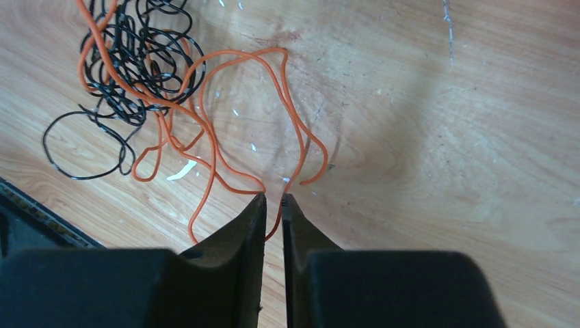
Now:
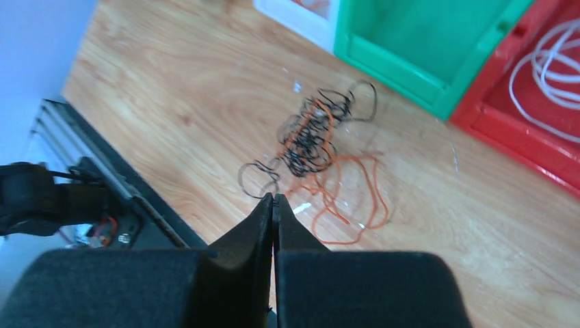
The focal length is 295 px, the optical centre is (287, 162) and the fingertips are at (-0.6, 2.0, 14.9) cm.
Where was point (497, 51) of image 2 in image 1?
out of view
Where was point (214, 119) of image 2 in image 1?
[10, 38]
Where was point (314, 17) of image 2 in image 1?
out of view
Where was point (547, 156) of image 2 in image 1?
out of view
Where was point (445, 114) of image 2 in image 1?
out of view
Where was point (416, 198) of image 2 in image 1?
[374, 115]
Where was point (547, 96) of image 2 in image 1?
out of view
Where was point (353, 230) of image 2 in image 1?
[276, 191]
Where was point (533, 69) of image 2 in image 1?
out of view
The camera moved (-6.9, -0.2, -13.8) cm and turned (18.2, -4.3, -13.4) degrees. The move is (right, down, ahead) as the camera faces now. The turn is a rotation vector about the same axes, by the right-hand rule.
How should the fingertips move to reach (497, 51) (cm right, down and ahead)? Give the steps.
Same point in image 1: out of view, so can't triangulate
Depth ~ 18.0 cm
Right of the camera ~ 13.0 cm
Down from the camera ~ -6.9 cm
From the fingertips = (right, down, depth) - fingertips = (13.0, -6.9, 18.0) - (-0.6, 2.0, 14.9) = (13.6, -8.9, 3.1) cm
Would closing now pinch that exact spot? no
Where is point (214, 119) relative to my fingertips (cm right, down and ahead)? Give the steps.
Same point in image 1: (10, 38)
Lens distortion: small
Without the rotation = (10, 38) rotated by (-18.2, 4.3, 13.4) degrees = (93, 94)
Parallax in x = 93 - 214 = -121 px
Pixels from centre = 93 - 287 = -194 px
Depth = (focal length * move right - pixels from centre * move ahead) / parallax = (295 * (-6.9) - (-194) * (-13.8)) / (-121) = (-2035.5 - 2677.2) / (-121) = -4712.7 / (-121) = 38.9 cm
Right of the camera = (x - centre x) * depth / focal length = (214 - 287) * 38.9 / 295 = -9.6 cm
Down from the camera = (y - centre y) * depth / focal length = (119 - 162) * 38.9 / 295 = -5.7 cm
From the fingertips = (right, down, depth) - fingertips = (-9.6, -5.7, 38.9) - (-0.6, 2.0, 14.9) = (-9.0, -7.7, 24.0) cm
Would closing now pinch that exact spot? no
